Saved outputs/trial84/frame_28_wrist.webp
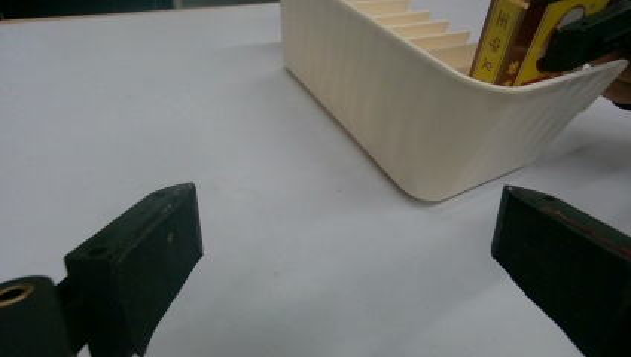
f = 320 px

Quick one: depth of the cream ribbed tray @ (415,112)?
Approximately 270 mm.

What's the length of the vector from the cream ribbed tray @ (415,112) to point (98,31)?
Approximately 480 mm.

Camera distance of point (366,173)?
Approximately 334 mm.

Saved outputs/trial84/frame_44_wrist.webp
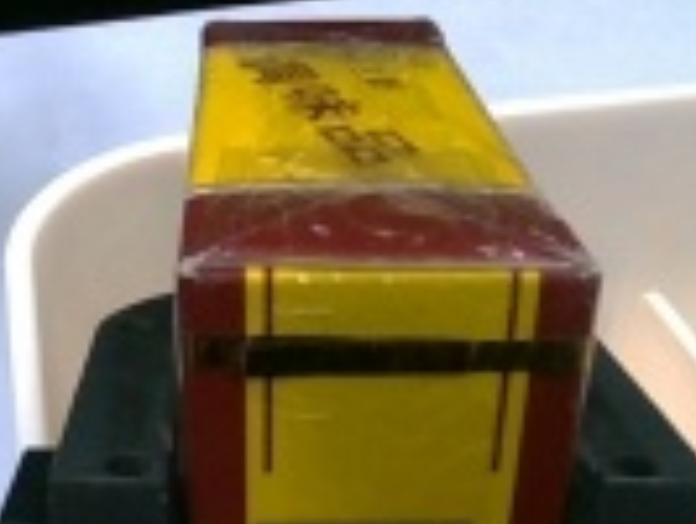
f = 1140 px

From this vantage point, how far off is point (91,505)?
Approximately 74 mm.

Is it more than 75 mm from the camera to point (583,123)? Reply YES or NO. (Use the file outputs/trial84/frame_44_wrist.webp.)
YES.

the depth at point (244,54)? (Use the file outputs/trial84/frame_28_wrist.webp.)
Approximately 492 mm.

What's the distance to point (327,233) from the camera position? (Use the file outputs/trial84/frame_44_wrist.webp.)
Approximately 74 mm.

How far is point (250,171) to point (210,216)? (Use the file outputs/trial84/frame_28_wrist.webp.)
Approximately 68 mm.

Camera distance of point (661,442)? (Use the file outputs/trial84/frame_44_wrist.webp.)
Approximately 85 mm.

